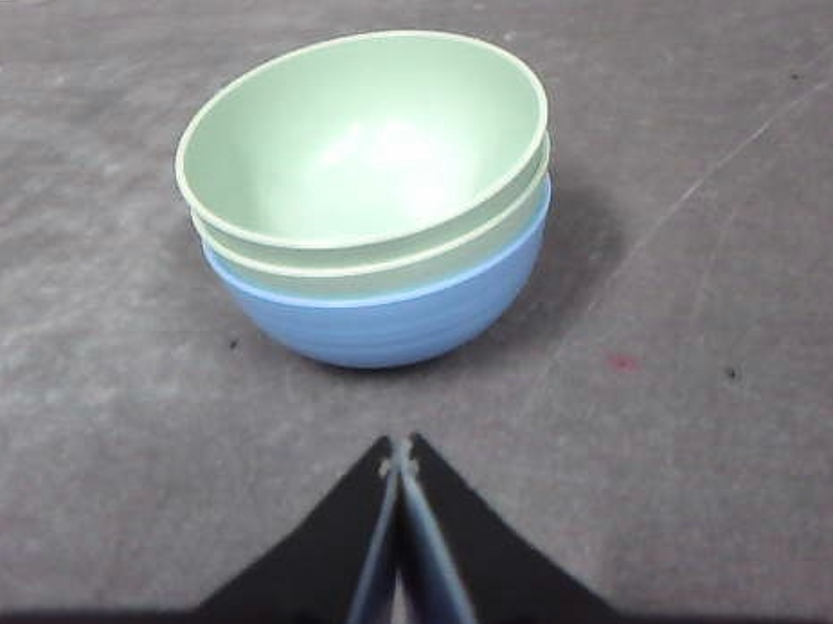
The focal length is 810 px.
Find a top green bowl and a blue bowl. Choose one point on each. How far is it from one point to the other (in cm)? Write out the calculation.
Top green bowl: pixel (360, 148), depth ≈ 37.2 cm
Blue bowl: pixel (405, 328), depth ≈ 27.7 cm
Gap in the image plane ≈ 8.2 cm
Depth gap = 37.2 - 27.7 = 9.5 cm
Total distance = √(gap in the image plane² + depth gap²) = √(8.2² + 9.5²) = 12.5 cm
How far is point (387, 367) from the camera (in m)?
0.321
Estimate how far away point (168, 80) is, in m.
0.600
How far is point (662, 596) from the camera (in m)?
0.229
